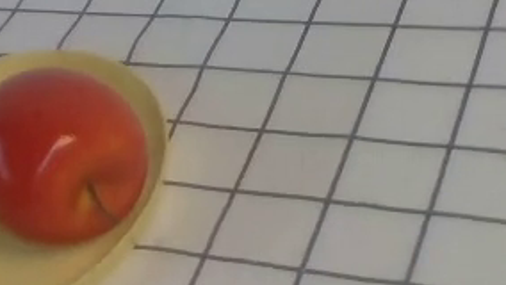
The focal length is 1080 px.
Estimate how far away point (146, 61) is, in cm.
63.1
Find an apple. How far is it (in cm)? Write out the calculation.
Position in the image: (56, 159)
Edge pixels: (57, 68), (57, 243)
Size in pixels = 243 - 68 = 175 px
Real size ~ 8.3 cm
Depth = focal length * real size / size in pixels = 1080 * 8.3 / 175 = 51.2 cm
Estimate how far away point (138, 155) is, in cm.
51.4
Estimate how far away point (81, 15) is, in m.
0.68
